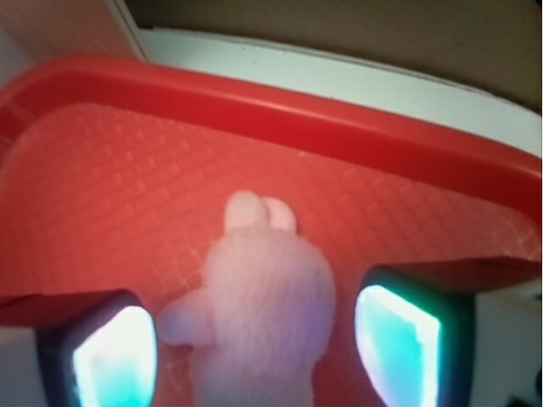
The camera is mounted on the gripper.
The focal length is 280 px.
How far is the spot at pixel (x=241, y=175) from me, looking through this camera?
16.1 centimetres, roughly.
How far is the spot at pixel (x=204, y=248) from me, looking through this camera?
15.0 centimetres, roughly.
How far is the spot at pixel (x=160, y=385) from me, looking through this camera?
13.0 centimetres, roughly.
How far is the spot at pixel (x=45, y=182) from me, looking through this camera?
17.0 centimetres, roughly.
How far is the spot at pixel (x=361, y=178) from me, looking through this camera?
15.4 centimetres, roughly.
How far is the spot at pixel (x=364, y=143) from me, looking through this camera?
14.5 centimetres, roughly.
